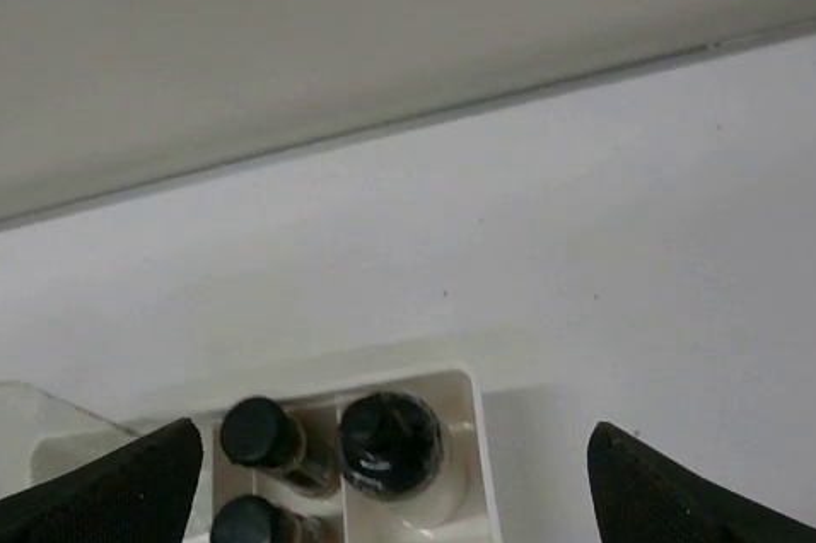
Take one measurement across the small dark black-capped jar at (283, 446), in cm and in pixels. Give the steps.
Physical size ~ 3.3 cm
Opposite edges: (271, 473), (296, 420)
Apparent size = sqrt((296 - 271)**2 + (473 - 420)**2) = 59 px
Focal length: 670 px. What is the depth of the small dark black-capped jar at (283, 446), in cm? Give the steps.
Depth = focal length * physical size / apparent size = 670 * 3.3 / 59 = 37.5 cm
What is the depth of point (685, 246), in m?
0.473
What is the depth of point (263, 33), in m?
0.485
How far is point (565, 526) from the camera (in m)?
0.424
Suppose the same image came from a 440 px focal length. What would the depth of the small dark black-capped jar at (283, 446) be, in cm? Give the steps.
Depth = focal length * physical size / apparent size = 440 * 3.3 / 59 = 24.6 cm
